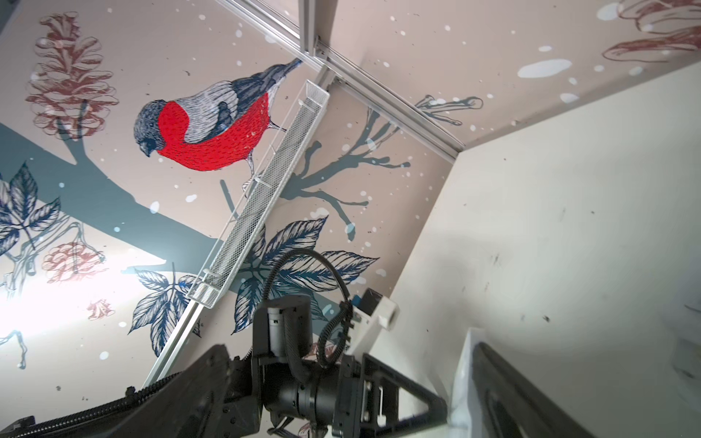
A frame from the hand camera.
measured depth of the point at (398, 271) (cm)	63.5
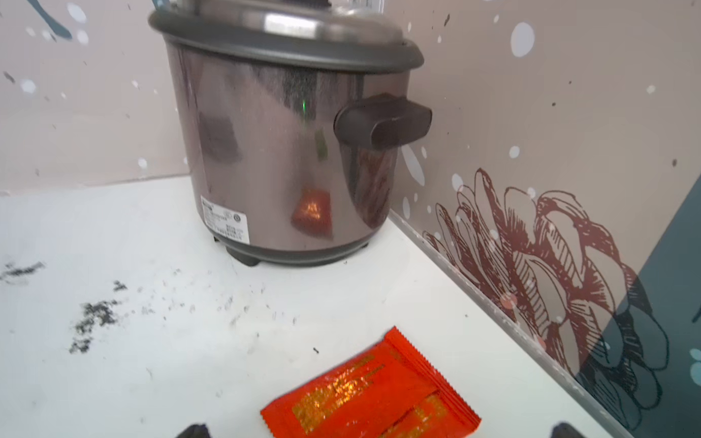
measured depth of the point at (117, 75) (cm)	43.2
